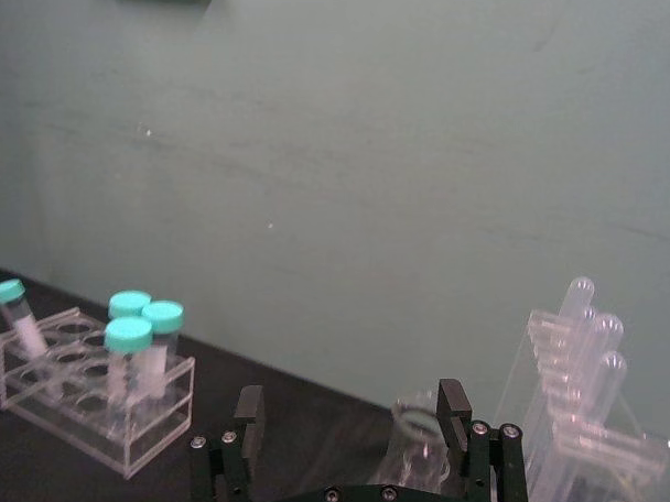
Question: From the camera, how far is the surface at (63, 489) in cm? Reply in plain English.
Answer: Maybe 33 centimetres.

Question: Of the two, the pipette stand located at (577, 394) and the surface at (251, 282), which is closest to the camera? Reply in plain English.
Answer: The pipette stand located at (577, 394).

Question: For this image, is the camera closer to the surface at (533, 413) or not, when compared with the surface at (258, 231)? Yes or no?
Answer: yes

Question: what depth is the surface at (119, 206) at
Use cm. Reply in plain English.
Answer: 101 centimetres from the camera.

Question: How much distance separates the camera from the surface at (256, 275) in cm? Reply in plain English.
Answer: About 94 centimetres from the camera.

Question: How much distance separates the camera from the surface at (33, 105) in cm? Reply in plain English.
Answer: Roughly 101 centimetres.

